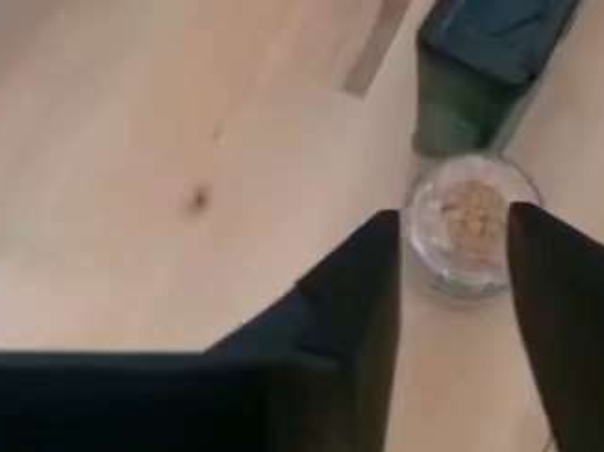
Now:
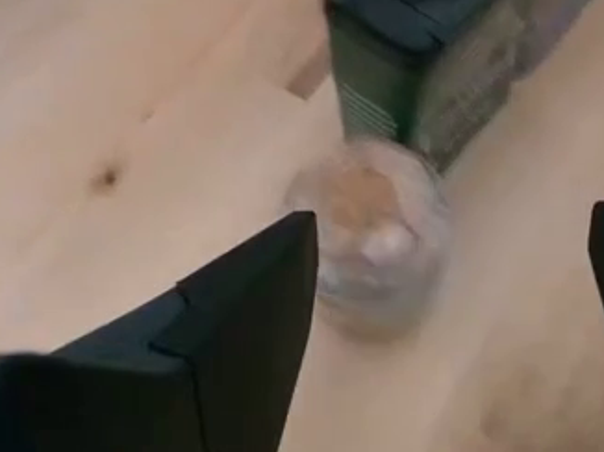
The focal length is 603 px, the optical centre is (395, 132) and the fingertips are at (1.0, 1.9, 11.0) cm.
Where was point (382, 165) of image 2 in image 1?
[487, 178]
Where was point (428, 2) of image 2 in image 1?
[514, 35]
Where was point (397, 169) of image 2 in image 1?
[501, 180]
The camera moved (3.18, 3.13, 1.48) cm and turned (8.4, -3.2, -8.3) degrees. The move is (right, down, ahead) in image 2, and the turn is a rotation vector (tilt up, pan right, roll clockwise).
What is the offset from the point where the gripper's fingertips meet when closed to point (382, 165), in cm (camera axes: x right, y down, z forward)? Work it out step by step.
Same point in image 1: (487, 178)
Lens distortion: small
Without the rotation = (487, 178) rotated by (-8.4, 3.2, 8.3) degrees = (510, 285)
Disparity in x = 510 − 382 = 128 px
Pixels from centre = 510 − 395 = 115 px
Depth = (focal length × move right − pixels from centre × move ahead) ÷ disparity = (603 × 3.18 − 115 × 1.48) ÷ 128 = (1917.54 − 170.2) ÷ 128 = 1747.34 ÷ 128 = 13.7 cm
Right of the camera = (x − centre x) × depth ÷ focal length = (382 − 395) × 13.7 ÷ 603 = -0.3 cm
Down from the camera = (y − centre y) × depth ÷ focal length = (165 − 132) × 13.7 ÷ 603 = 0.7 cm
From the fingertips = (right, down, depth) − fingertips = (-0.3, 0.7, 13.7) − (1.0, 1.9, 11.0) = (-1.3, -1.2, 2.7) cm
Between the fingers? no
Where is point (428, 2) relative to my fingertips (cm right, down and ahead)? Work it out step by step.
Same point in image 1: (514, 35)
Lens distortion: small
Without the rotation = (514, 35) rotated by (-8.4, 3.2, 8.3) degrees = (554, 144)
Disparity in y = 144 − 2 = 142 px
Pixels from centre = 144 − 132 = 12 px
Depth = (focal length × move down − pixels from centre × move ahead) ÷ disparity = (603 × 3.13 − 12 × 1.48) ÷ 142 = (1887.39 − 17.76) ÷ 142 = 1869.63 ÷ 142 = 13.2 cm
Right of the camera = (x − centre x) × depth ÷ focal length = (428 − 395) × 13.2 ÷ 603 = 0.7 cm
Down from the camera = (y − centre y) × depth ÷ focal length = (2 − 132) × 13.2 ÷ 603 = -2.8 cm
From the fingertips = (right, down, depth) − fingertips = (0.7, -2.8, 13.2) − (1.0, 1.9, 11.0) = (-0.3, -4.7, 2.2) cm
Between the fingers? no
